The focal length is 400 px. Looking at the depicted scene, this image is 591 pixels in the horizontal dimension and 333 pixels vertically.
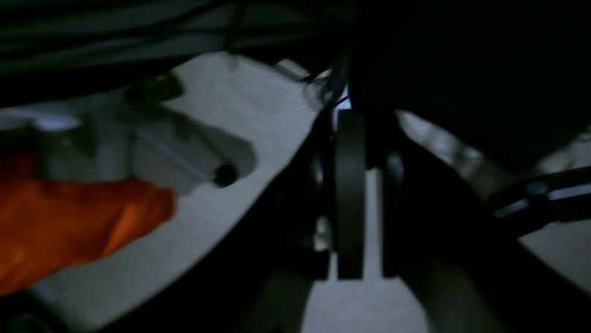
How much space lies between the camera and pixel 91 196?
2.598 ft

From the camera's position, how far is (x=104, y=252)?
804 millimetres

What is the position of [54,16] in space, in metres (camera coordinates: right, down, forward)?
(-0.104, -0.066, 0.192)

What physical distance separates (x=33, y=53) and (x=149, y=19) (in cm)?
6.1

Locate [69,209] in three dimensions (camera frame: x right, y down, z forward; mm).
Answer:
(-370, 70, 748)

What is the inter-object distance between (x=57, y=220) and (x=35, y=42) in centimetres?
60.6

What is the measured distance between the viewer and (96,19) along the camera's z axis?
0.21 meters

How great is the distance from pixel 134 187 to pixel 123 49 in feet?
2.19

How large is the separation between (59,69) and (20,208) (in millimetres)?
572

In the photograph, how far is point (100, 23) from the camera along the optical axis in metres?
0.21

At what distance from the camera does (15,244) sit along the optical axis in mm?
649

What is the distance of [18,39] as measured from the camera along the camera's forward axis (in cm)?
18.7

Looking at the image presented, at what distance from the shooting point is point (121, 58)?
0.773ft

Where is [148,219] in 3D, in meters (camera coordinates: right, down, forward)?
(-0.278, 0.101, 0.845)

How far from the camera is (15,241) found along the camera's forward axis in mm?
652

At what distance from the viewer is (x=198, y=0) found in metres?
0.26
